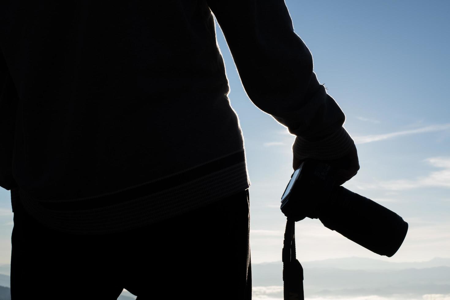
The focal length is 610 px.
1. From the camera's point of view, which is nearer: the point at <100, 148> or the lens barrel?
Of the point at <100, 148> and the lens barrel, nearest the camera position is the point at <100, 148>.
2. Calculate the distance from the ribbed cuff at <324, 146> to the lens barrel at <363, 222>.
A straight line from the ribbed cuff at <324, 146> to the lens barrel at <363, 222> would be 14.5 centimetres long.
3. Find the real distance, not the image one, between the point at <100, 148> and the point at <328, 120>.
Straight-line distance, the point at <100, 148> to the point at <328, 120>: 34.7 centimetres.
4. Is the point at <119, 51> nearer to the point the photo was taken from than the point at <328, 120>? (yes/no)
Yes
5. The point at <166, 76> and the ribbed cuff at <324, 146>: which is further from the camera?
Between the point at <166, 76> and the ribbed cuff at <324, 146>, the one lying at greater depth is the ribbed cuff at <324, 146>.
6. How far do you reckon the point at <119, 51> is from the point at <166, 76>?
As the crow flies, the point at <119, 51> to the point at <166, 76> is 6.5 centimetres.
